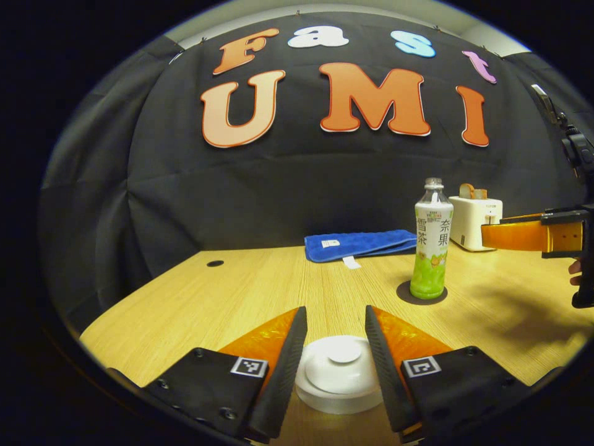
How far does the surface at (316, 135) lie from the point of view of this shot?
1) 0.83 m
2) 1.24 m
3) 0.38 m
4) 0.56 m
4) 0.56 m

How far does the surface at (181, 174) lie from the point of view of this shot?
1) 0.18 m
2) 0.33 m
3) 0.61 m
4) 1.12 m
3) 0.61 m

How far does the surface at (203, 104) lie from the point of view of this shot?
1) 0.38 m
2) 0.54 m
2) 0.54 m

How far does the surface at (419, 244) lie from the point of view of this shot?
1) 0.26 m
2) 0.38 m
1) 0.26 m

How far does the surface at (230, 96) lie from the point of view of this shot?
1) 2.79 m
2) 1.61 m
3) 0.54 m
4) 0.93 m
3) 0.54 m

